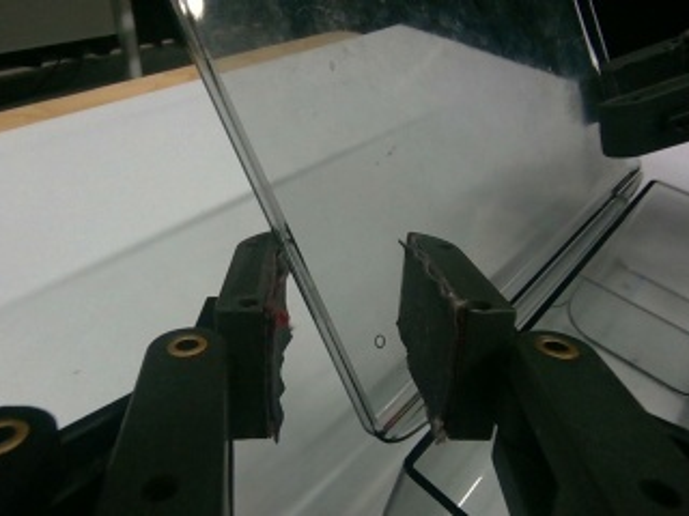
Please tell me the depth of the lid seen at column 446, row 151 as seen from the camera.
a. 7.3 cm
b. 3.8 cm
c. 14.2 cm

c

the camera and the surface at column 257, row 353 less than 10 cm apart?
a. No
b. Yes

b

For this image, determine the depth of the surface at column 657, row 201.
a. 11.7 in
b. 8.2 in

b

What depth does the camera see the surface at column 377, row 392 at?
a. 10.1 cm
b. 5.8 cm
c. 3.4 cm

a

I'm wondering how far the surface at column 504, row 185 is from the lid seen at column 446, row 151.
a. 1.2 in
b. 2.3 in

a

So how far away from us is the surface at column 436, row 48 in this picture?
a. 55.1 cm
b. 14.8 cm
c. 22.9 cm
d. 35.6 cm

b

